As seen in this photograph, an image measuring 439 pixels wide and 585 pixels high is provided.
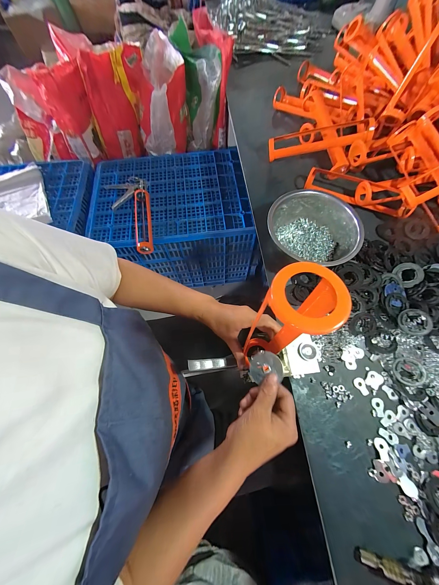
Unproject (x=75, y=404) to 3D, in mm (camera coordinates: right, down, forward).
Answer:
(-133, 104, 192)

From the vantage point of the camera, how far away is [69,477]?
16.6 cm

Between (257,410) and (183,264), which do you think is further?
(183,264)

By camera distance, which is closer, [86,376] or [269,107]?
[86,376]

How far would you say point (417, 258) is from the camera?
1.516 ft

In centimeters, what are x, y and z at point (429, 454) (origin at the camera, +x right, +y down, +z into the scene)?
(33.1, 25.6, 32.8)

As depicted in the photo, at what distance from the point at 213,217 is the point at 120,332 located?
0.61 m

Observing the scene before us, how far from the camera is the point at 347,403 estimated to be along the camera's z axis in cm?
35.8

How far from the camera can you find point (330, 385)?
1.204 feet

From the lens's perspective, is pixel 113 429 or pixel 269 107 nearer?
pixel 113 429

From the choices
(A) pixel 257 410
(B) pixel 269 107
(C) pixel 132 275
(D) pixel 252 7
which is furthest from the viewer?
(D) pixel 252 7

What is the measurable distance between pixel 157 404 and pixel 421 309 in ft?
1.56

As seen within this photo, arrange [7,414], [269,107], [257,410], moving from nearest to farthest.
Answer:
[7,414] < [257,410] < [269,107]

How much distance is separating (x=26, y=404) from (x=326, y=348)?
41.8cm

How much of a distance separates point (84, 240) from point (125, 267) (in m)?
0.10

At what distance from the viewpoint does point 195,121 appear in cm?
89.7

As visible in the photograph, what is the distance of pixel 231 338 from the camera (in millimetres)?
346

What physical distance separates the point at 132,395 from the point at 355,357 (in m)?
0.38

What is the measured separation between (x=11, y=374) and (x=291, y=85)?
1057 millimetres

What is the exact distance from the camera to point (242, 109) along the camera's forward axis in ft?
2.49

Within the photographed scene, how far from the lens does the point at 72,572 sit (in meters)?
0.15

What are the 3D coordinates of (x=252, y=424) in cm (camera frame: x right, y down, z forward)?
(4.1, 16.3, 25.6)

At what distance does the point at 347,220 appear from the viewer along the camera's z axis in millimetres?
460
